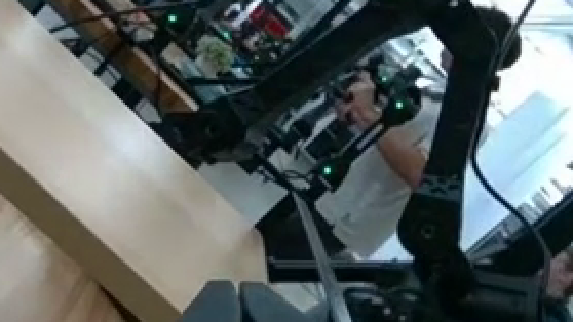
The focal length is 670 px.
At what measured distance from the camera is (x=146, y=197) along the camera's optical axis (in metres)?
0.295

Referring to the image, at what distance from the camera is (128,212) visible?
261 millimetres

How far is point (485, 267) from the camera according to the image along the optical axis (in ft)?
2.342

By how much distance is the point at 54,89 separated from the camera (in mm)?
306

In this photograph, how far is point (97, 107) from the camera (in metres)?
0.345

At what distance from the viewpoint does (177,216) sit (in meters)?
0.310

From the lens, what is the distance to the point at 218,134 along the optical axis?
74.9 centimetres

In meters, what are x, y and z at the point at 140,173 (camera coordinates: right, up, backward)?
(-0.071, -0.006, -0.315)

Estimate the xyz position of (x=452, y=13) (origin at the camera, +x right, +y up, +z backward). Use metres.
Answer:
(0.167, 0.151, -0.728)

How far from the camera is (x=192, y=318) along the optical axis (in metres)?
0.086

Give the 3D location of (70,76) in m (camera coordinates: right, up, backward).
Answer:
(-0.117, 0.046, -0.350)

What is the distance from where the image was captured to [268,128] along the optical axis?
77.4cm
